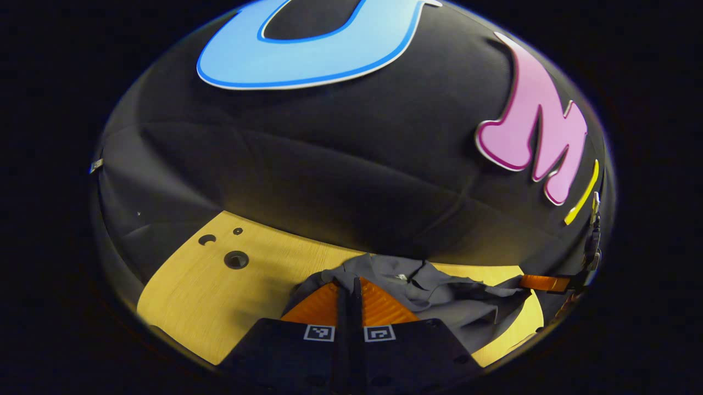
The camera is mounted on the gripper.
I'm trying to tell which is farther from the camera, point x=407, y=190 or point x=363, y=286.
Point x=407, y=190
what is distance of the wooden table @ x=219, y=291 to the camera
Answer in inches.
Approx. 7.9 inches
Using depth, how far is point x=249, y=182 from the wooden table @ x=219, y=291? Answer in inches.
Approx. 9.0 inches
